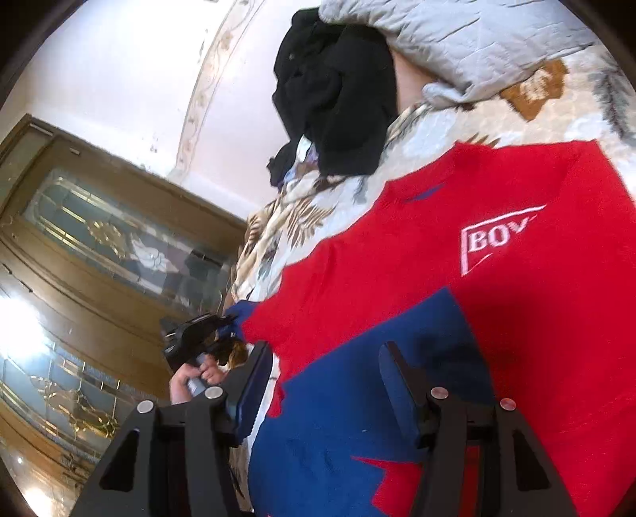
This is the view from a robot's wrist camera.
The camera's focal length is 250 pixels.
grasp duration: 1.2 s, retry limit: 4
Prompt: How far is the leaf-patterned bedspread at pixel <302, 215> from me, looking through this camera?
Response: Roughly 50.7 cm from the viewpoint.

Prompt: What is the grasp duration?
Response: 1.2 s

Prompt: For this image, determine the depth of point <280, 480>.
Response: Somewhere near 20.3 cm.

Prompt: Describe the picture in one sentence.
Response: A red and blue top lies on a leaf-patterned bedspread, with a black garment and a grey quilt behind it and a hand holding a black device at the left.

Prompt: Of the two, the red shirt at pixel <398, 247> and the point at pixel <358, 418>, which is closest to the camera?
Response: It looks like the point at pixel <358, 418> is nearer.

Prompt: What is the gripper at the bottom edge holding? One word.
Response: Nothing

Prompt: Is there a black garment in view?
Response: Yes, a black garment is on the bed.

